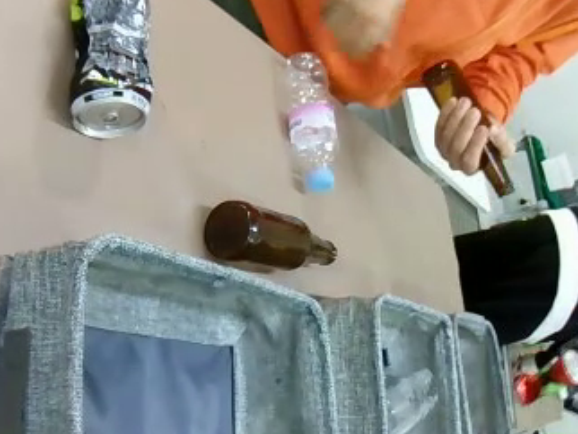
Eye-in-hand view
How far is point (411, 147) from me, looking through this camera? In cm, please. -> 131.0 centimetres
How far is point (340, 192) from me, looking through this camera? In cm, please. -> 85.1 centimetres
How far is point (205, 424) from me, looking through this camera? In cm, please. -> 49.1 centimetres
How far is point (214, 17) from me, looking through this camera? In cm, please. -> 68.3 centimetres
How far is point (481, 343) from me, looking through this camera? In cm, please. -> 111.5 centimetres
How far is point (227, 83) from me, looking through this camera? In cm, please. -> 66.7 centimetres
